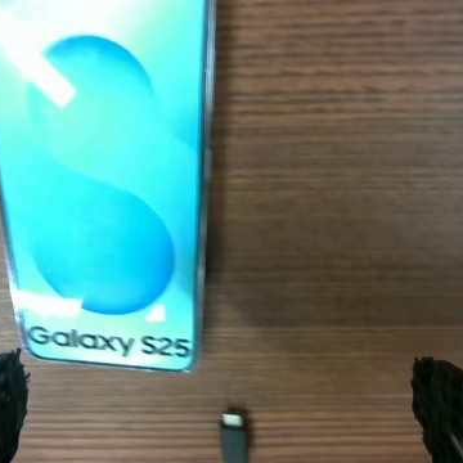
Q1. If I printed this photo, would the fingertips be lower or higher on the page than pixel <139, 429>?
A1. higher

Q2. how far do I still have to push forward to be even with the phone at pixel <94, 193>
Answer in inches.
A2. 2.3 inches

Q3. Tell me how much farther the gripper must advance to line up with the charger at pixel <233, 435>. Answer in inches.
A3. 2.2 inches

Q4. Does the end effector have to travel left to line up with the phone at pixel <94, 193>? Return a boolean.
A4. true

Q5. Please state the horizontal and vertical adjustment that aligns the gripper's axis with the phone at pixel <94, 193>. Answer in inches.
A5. left 1.7 inches, up 0.9 inches

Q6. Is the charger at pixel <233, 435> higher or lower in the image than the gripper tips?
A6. lower

